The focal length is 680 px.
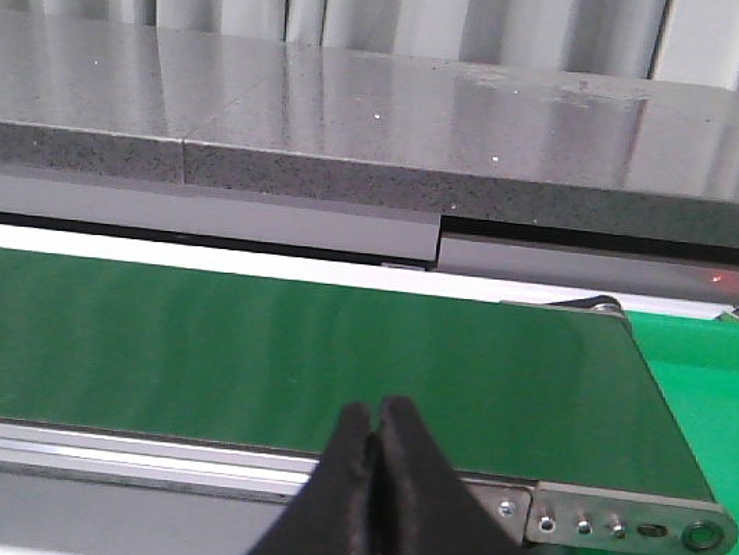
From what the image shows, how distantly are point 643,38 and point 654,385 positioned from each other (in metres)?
0.871

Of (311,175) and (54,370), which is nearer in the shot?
(54,370)

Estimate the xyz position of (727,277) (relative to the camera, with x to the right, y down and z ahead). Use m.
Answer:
(0.305, 0.000, 0.586)

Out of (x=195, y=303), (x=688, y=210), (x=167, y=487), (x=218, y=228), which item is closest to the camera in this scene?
(x=167, y=487)

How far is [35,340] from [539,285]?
1.332 feet

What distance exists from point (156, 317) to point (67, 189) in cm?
29.3

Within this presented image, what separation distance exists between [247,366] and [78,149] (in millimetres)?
331

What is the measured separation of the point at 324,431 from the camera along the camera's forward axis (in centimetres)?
29.6

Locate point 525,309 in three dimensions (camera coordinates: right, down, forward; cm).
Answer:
(9.3, 1.9, 40.7)

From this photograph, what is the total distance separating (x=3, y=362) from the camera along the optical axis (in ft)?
1.051

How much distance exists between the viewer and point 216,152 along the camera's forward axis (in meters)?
0.560

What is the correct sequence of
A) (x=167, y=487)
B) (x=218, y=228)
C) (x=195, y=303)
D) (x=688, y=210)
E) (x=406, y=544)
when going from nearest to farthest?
(x=406, y=544)
(x=167, y=487)
(x=195, y=303)
(x=688, y=210)
(x=218, y=228)

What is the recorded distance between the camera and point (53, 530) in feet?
1.057

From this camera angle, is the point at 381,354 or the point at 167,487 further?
the point at 381,354

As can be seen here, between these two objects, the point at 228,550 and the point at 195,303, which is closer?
the point at 228,550

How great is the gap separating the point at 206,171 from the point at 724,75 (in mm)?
879

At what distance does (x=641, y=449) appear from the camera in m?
0.303

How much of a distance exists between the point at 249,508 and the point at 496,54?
96.0 cm

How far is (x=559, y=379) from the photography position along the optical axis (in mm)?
348

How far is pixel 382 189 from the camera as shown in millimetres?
565

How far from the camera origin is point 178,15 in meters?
1.098

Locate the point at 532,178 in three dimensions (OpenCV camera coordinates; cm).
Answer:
(13.3, -8.1, 55.7)

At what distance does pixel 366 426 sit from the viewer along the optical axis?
0.332ft
